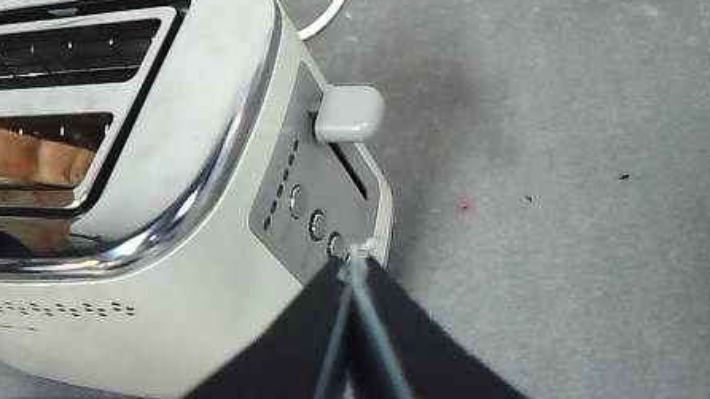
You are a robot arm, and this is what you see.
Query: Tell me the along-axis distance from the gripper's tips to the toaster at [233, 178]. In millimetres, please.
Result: Along where the gripper points, the separation between its tips and the toaster at [233, 178] is 122 mm.
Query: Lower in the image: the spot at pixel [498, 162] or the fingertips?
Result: In the image, the fingertips appear lower than the spot at pixel [498, 162].
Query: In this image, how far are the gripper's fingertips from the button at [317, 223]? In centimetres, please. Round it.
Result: The straight-line distance between the gripper tips and the button at [317, 223] is 18 cm.
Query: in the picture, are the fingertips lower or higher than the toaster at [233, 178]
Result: In the picture, the fingertips appear lower than the toaster at [233, 178].
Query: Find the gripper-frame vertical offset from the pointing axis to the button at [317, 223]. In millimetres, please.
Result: The TCP, moving up or down in the gripper's frame to center on the button at [317, 223], needs to go 81 mm down.
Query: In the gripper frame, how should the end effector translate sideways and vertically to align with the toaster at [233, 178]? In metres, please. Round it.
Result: To line the gripper up with the toaster at [233, 178] in its own frame, it should move 0.05 m to the left and 0.04 m down.
